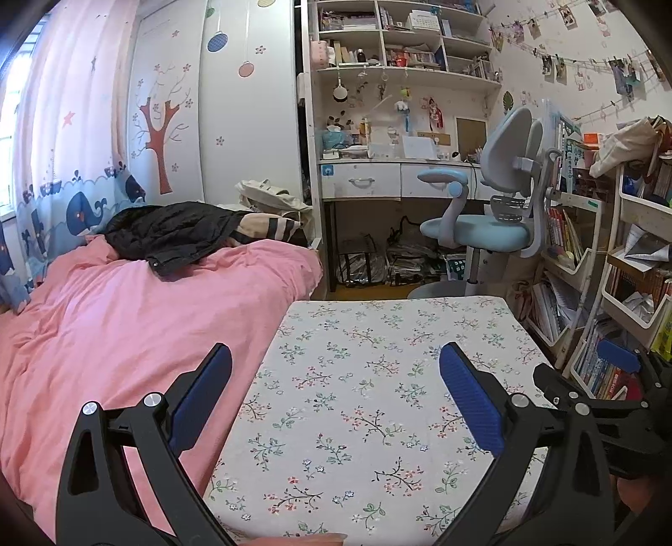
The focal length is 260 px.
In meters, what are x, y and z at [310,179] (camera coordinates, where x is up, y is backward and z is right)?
(0.459, -1.205, -0.118)

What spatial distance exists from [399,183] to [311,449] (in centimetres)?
125.0

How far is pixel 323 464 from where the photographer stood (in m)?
0.233

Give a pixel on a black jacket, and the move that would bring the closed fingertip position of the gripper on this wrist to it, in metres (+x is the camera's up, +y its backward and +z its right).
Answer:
[168,232], offset (0.189, -0.690, -0.623)

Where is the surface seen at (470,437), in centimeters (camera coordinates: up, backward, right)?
(-20.2, -24.0, 16.8)

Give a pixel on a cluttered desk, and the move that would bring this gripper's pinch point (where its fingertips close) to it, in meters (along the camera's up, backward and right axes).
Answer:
(398, 176), offset (0.530, -1.103, 0.327)

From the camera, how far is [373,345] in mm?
443

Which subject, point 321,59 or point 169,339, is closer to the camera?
point 169,339

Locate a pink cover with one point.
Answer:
[104,335]

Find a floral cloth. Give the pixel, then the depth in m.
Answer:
(395, 335), 0.467 m

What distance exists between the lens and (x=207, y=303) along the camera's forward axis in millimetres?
490

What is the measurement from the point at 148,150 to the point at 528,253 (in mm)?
1989

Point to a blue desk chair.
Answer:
(482,218)

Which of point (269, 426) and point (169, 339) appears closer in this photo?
point (269, 426)

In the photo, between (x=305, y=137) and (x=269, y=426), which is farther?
(x=305, y=137)

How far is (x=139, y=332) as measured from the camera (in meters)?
0.358

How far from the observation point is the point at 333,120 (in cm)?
157.9

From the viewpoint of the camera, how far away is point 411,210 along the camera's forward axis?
5.769 ft

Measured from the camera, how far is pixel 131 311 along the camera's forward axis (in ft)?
1.362

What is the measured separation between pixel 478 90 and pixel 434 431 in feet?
6.750

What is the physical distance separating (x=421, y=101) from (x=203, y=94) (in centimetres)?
143.4

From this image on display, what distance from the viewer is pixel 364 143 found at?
1597 millimetres
